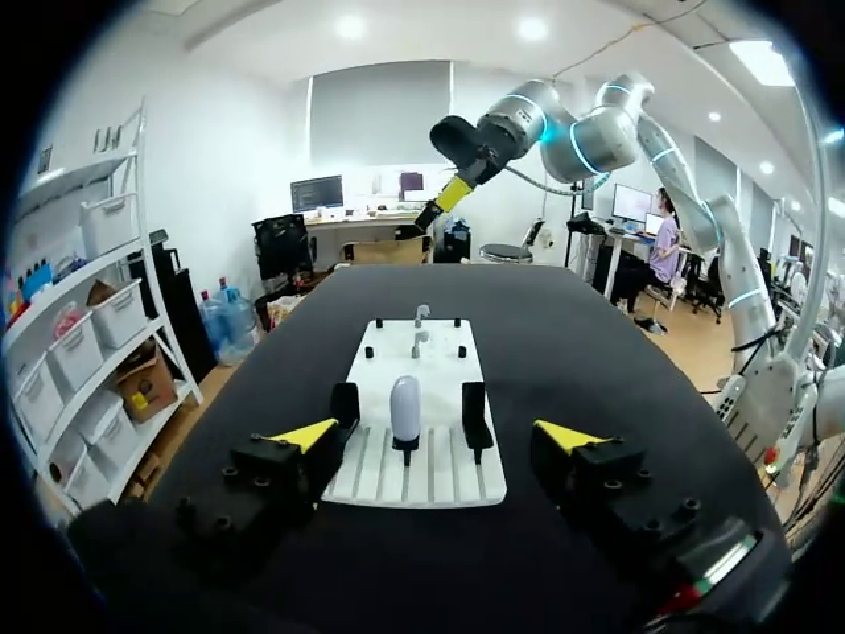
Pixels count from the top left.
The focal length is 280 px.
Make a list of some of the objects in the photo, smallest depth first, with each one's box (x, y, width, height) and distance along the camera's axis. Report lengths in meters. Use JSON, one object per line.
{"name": "white plastic board", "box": [323, 320, 184, 189], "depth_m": 0.203}
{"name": "black office chair", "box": [479, 219, 66, 45], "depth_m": 1.689}
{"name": "black office chair", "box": [252, 214, 62, 71], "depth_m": 1.868}
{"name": "computer monitor", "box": [644, 213, 20, 22], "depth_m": 2.041}
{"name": "computer monitor", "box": [613, 184, 39, 39], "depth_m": 2.102}
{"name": "white desk", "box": [305, 211, 115, 20], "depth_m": 2.143}
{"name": "computer monitor", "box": [290, 176, 53, 37], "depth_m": 2.408}

